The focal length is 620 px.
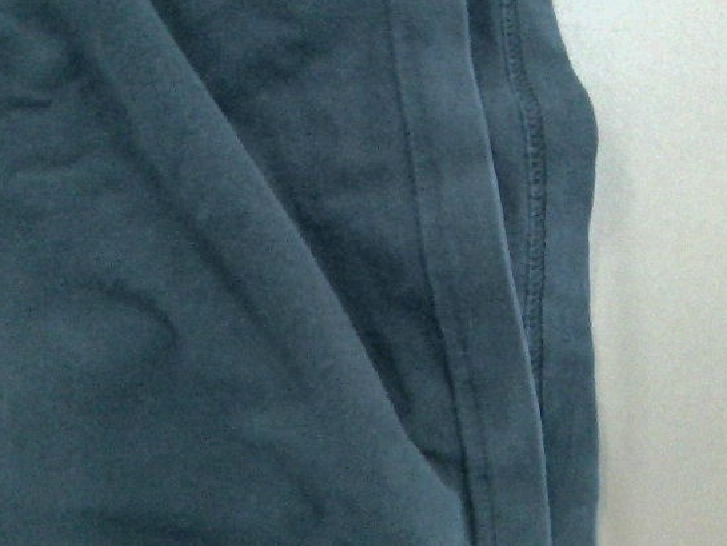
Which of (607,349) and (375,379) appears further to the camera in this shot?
(607,349)

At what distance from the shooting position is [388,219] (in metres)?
0.170

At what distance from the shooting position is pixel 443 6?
177 millimetres

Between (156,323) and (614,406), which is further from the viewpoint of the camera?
(614,406)

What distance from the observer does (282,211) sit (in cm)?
16.0

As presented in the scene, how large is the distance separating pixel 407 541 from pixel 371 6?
14.6 centimetres

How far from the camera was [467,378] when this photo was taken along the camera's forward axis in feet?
0.545

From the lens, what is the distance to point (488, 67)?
0.589ft

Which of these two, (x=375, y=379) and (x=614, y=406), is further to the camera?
(x=614, y=406)

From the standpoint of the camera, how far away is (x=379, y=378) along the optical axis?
0.559 feet

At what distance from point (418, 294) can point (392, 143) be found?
0.140 feet

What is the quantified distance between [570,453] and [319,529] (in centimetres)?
7.4

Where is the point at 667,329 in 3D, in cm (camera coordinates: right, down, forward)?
(9.0, 1.7, 18.3)

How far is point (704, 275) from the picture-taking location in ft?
0.607

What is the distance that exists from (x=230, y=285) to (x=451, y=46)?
91 mm

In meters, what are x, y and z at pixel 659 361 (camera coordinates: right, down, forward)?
(0.087, 0.026, 0.182)

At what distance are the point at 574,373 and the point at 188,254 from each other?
0.113m

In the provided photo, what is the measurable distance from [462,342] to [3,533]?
0.126m

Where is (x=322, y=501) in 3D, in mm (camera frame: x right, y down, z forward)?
(-11, 59, 158)

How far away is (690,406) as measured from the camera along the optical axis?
0.182 meters

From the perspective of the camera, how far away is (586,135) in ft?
0.583
